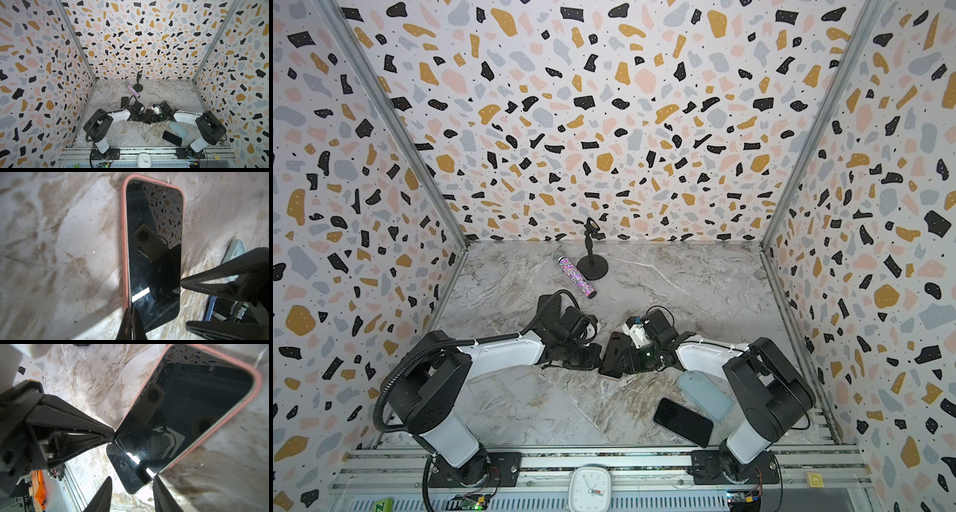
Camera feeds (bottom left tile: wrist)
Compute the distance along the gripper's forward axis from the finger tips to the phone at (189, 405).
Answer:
Approximately 2.1 cm.
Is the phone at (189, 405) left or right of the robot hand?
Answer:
Right.
